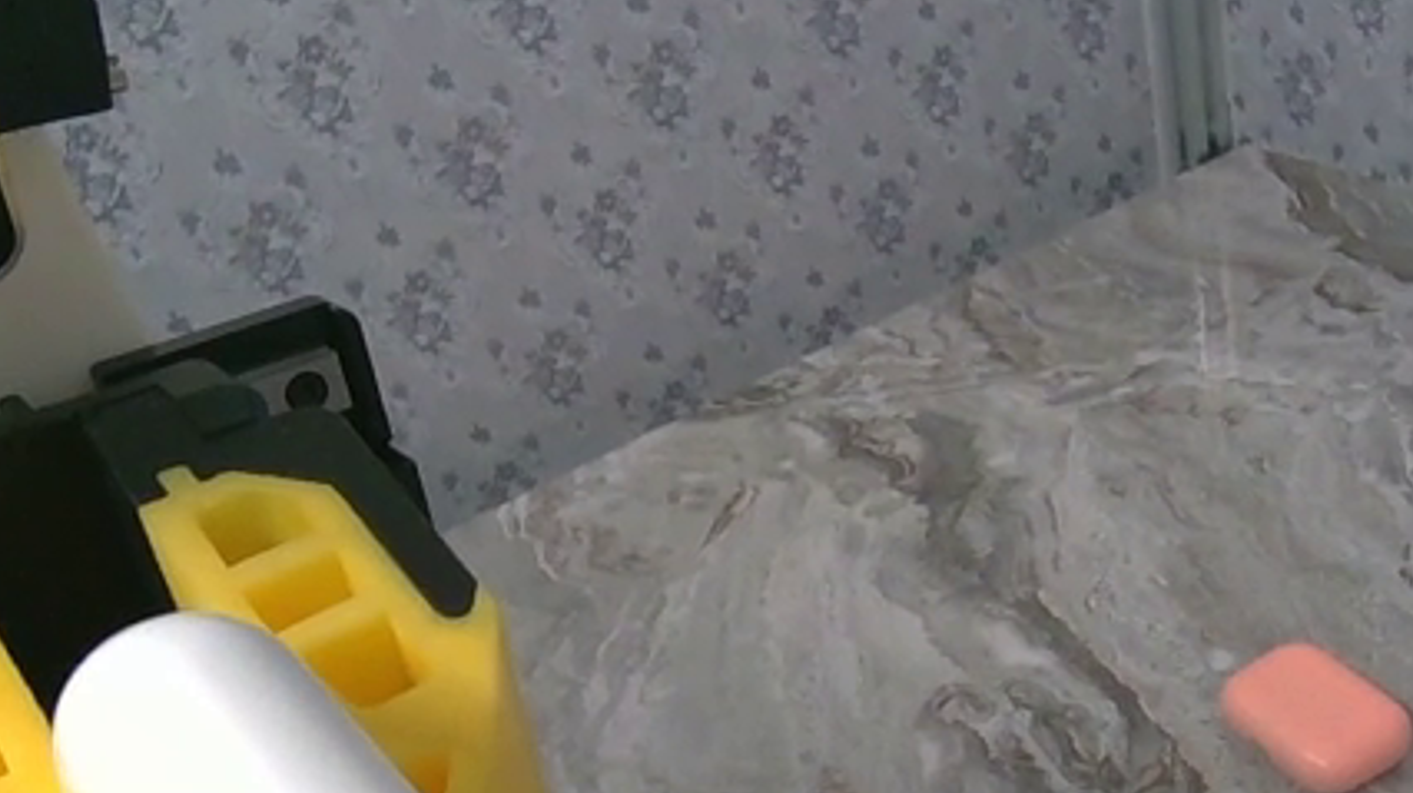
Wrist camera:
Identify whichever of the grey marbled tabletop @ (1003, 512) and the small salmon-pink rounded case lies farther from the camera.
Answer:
the grey marbled tabletop
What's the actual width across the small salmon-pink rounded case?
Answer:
5.7 centimeters
